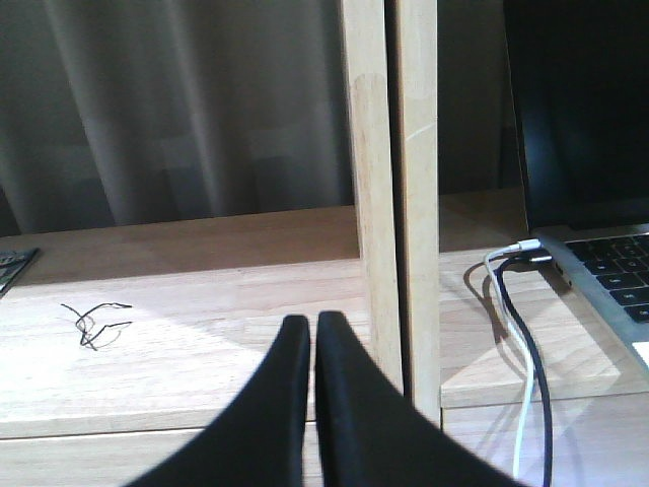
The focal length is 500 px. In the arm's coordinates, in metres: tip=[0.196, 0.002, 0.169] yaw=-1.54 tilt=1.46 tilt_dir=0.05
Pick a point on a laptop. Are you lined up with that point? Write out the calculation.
Laptop: pixel (578, 53)
Spot straight below the gripper: below the picture
Error right in the picture ≈ 0.240 m
Error up in the picture ≈ 0.375 m
Picture right, in the arm's axes = (cos(yaw), sin(yaw)) = (cos(-1.54), sin(-1.54)) = (0.031, -1.000)
Picture up, in the arm's axes = (-sin(yaw), cos(yaw)) = (1.000, 0.031)
Move = error right × picture right + error up × picture up = 0.240 × (0.031, -1.000) + 0.375 × (1.000, 0.031) = (0.382, -0.228) m
Target = tip + move = (0.196, 0.002) + (0.382, -0.228) = (0.578, -0.226) m
Distance to move = √(0.382² + (-0.228)²) = 0.445 m
Lined up (within 0.02 m)? 0.445 ≥ 0.02, so no
